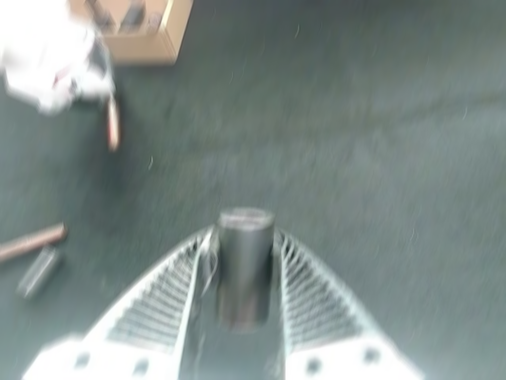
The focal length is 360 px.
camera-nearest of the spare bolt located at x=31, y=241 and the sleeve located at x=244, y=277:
The sleeve
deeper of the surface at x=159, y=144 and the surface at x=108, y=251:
The surface at x=159, y=144
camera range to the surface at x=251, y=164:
30.3 centimetres
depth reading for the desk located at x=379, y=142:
29.8 centimetres
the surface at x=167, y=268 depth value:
10.9 centimetres
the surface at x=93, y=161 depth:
32.5 centimetres
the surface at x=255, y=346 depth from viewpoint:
23.5 centimetres
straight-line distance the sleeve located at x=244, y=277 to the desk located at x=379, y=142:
21.5 centimetres
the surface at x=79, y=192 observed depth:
31.1 centimetres
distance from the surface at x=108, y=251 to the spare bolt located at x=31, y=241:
6.0 centimetres
